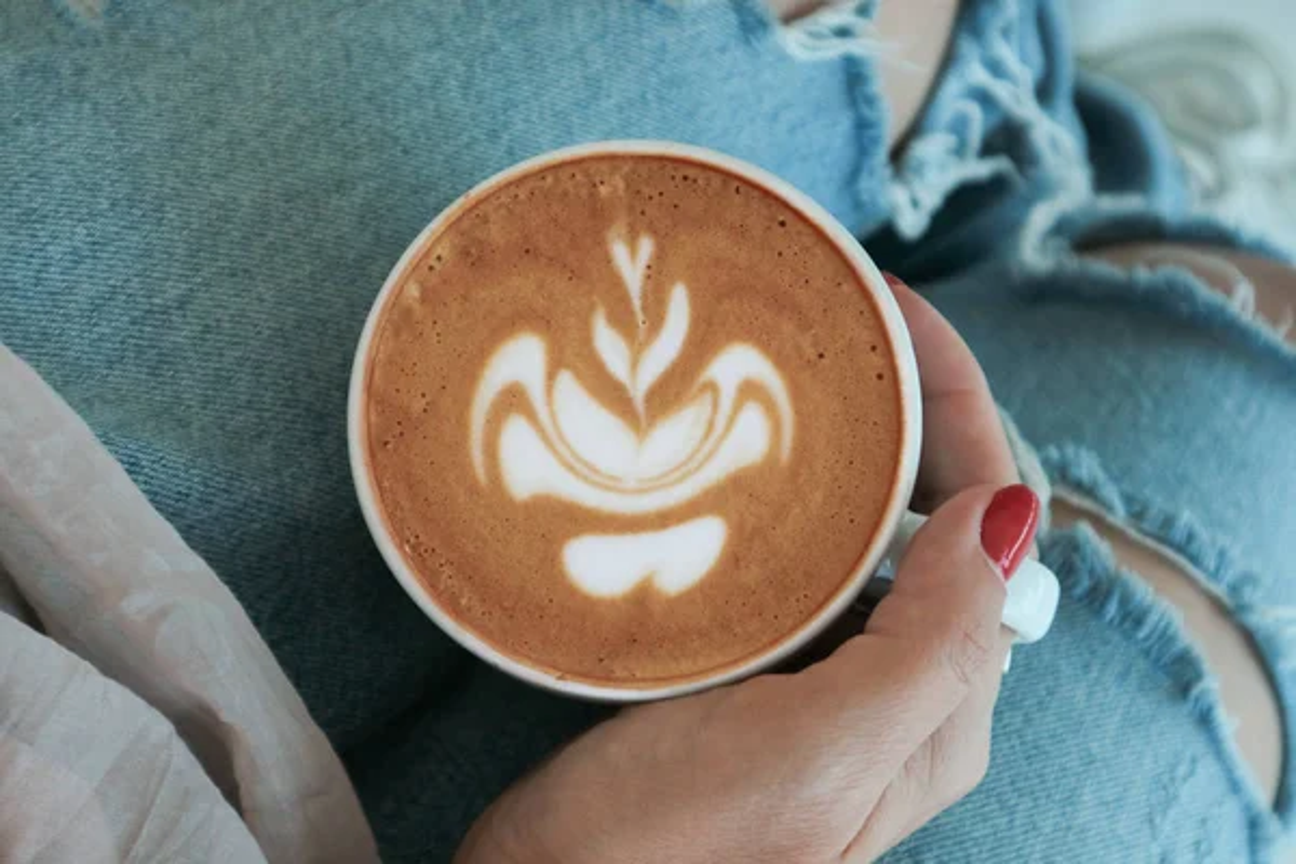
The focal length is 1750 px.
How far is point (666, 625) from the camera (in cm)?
30.5
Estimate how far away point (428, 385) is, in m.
0.31
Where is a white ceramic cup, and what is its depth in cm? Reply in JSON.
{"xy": [886, 536], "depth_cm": 30.2}
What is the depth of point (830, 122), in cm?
38.8
